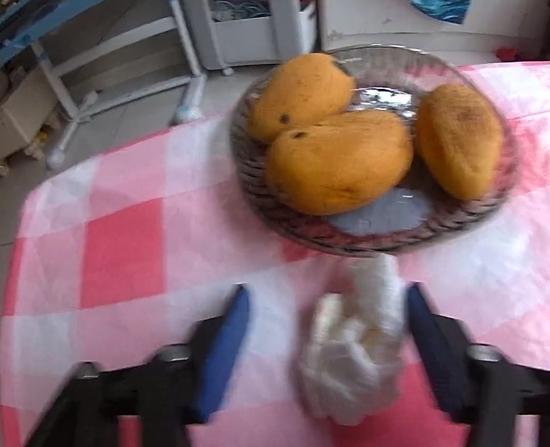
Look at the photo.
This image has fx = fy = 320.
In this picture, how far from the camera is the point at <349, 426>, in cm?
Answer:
9.7
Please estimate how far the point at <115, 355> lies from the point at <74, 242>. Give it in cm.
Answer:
7.6
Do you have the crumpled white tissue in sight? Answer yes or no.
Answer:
yes
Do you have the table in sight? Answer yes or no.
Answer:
yes
